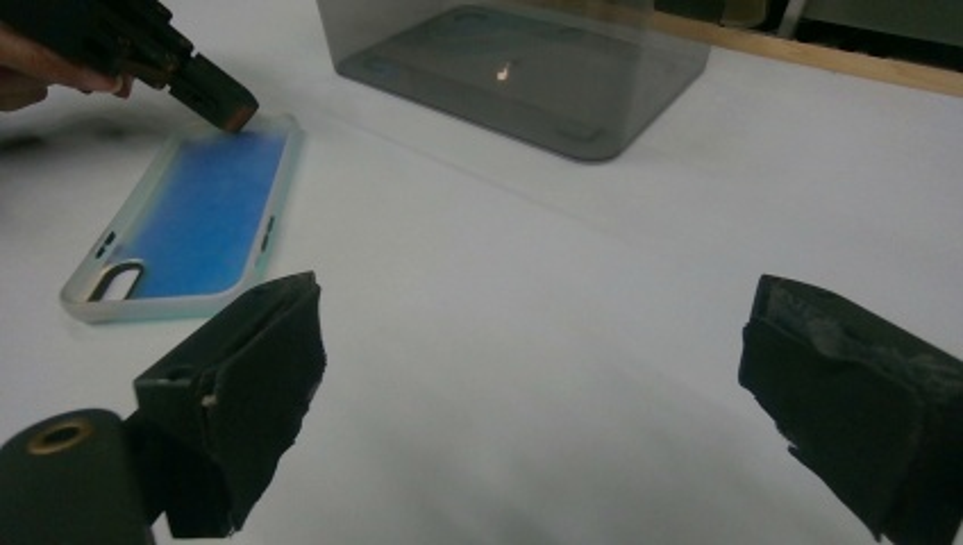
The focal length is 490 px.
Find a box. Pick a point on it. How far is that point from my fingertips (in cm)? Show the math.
Where the fingertips would meet: at (519, 309), depth ~ 11.2 cm
Box: at (557, 71), depth ~ 24.0 cm
Ahead = object depth - fingertip depth = 24.0 - 11.2 = 12.8 cm
Right of the fingertips ~ 2.9 cm
Down from the fingertips ~ -10.7 cm
Total distance = sqrt(ahead**2 + right**2 + down**2) = sqrt(12.8**2 + 2.9**2 + (-10.7)**2) = 16.9 cm
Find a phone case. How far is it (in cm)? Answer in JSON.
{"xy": [176, 257], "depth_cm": 22.4}
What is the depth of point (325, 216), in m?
0.243
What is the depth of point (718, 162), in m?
0.264
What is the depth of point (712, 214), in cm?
23.6
